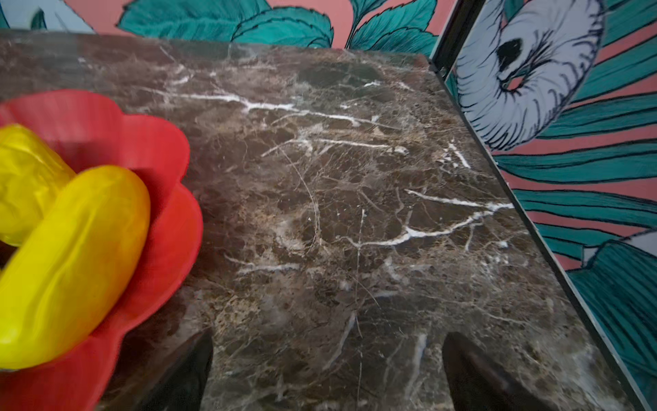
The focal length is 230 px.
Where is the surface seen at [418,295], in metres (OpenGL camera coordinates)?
(0.074, -0.066, -0.186)

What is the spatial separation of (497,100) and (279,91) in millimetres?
316

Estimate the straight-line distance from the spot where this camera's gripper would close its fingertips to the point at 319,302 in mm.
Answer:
85

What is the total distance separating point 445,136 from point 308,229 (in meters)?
0.212

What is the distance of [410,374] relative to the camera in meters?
0.158

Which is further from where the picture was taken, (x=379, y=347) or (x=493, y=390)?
(x=379, y=347)

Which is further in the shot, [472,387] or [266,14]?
[266,14]

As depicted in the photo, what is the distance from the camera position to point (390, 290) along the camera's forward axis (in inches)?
7.36

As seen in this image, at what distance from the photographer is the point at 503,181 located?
264 millimetres

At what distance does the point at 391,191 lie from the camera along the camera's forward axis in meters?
0.238

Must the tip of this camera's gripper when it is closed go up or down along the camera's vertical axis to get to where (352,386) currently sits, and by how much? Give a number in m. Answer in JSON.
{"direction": "down", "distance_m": 0.059}

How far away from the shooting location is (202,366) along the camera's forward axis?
8.7cm

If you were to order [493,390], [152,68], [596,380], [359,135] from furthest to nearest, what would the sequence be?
[152,68], [359,135], [596,380], [493,390]

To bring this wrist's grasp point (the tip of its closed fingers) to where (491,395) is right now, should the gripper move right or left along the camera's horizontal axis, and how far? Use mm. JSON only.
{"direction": "right", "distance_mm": 48}

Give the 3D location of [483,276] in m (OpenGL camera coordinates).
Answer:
(0.136, -0.056, -0.201)

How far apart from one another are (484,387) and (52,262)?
0.198 m

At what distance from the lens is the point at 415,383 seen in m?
0.155

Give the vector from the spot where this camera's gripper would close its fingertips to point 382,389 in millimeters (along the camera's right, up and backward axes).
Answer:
(38, -61, -58)

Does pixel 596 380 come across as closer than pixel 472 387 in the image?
No

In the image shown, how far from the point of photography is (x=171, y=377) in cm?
7.1

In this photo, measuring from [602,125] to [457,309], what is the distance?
0.236 meters

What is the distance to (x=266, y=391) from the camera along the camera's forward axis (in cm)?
14.6

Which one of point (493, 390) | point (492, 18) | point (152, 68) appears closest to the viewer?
point (493, 390)

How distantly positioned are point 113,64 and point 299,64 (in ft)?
0.784

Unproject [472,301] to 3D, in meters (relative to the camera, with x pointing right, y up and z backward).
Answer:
(0.119, -0.071, -0.188)

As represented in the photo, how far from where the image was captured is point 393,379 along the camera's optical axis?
0.511 ft

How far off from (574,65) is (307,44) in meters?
0.345
